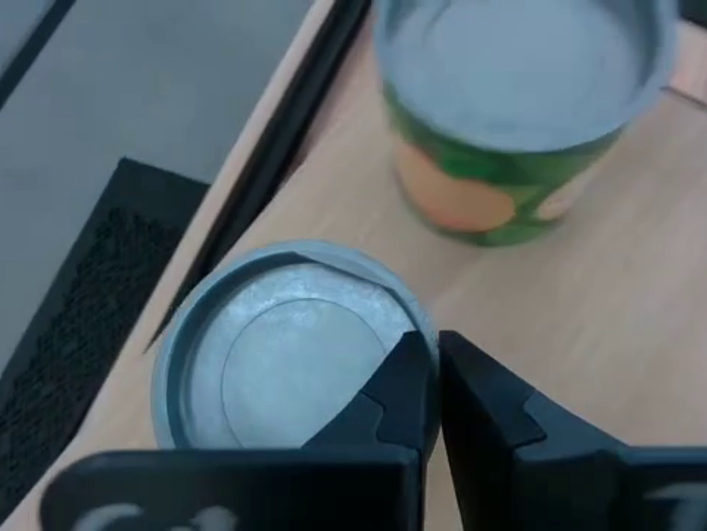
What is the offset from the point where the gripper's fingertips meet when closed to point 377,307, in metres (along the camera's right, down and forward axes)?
(-0.012, -0.011, -0.001)

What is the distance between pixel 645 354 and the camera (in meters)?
0.126

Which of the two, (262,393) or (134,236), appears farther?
(134,236)

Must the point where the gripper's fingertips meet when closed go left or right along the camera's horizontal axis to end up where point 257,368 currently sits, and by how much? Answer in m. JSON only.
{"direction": "left", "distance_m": 0.040}

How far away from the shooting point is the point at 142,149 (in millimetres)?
1271

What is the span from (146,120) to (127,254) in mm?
807

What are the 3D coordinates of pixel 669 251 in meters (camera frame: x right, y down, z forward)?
(0.093, -0.004, 0.133)

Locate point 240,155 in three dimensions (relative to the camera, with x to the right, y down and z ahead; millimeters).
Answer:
(-75, -74, 328)

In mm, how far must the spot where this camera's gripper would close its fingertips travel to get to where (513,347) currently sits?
37

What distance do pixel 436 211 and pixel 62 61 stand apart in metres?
1.620

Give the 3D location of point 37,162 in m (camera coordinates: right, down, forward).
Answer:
(-0.838, -0.272, 1.325)

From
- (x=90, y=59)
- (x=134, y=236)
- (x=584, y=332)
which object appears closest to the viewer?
(x=584, y=332)

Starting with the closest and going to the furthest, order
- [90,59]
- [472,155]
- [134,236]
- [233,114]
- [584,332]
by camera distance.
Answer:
1. [472,155]
2. [584,332]
3. [134,236]
4. [233,114]
5. [90,59]

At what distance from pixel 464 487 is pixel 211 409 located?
0.058 metres

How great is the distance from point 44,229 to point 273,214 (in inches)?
52.77

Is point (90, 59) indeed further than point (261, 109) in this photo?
Yes

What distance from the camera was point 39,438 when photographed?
571 millimetres

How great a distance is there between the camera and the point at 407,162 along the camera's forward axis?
12.5 cm

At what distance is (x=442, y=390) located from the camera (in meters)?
0.092

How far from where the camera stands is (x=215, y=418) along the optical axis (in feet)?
0.353

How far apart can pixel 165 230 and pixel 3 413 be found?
28.3cm

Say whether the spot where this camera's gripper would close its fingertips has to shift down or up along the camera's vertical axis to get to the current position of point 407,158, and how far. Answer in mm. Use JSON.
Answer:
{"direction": "up", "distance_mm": 48}

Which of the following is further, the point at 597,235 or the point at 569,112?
the point at 597,235

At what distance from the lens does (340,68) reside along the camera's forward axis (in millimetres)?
344

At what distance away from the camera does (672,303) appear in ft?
0.423

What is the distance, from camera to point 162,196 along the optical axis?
63.8 cm

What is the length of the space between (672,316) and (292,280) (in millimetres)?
106
